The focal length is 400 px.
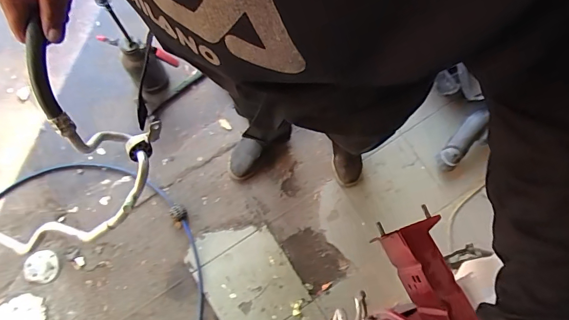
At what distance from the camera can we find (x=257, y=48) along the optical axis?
27.2cm

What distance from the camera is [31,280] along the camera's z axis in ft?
4.519

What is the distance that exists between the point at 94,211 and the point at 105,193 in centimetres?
7.2

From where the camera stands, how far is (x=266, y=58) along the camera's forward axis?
279 mm

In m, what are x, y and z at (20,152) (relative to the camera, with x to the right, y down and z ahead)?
(-0.957, -0.026, 1.458)

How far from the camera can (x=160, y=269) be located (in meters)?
1.392

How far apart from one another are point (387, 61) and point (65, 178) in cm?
143.6

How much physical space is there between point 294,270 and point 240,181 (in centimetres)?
36.6

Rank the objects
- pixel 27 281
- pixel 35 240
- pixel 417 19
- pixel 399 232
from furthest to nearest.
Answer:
pixel 27 281, pixel 35 240, pixel 399 232, pixel 417 19

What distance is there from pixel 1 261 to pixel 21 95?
1.984 feet

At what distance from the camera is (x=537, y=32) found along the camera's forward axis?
23.8cm

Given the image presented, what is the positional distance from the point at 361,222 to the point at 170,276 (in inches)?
27.39

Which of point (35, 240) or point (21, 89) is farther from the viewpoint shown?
point (21, 89)

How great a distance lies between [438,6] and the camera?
28.1 cm

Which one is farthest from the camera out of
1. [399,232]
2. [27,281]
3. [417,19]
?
[27,281]

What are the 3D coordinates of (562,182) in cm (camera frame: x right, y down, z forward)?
(22.1, 1.8, 32.4)

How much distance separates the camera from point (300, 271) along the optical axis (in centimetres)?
140.2

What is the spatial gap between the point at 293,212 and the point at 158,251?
491 mm

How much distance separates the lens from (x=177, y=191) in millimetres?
1426

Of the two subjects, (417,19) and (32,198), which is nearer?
(417,19)

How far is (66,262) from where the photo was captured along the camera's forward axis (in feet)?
4.674

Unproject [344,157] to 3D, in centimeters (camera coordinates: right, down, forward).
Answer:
(20.8, -0.9, 141.8)

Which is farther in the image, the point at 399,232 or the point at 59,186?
the point at 59,186
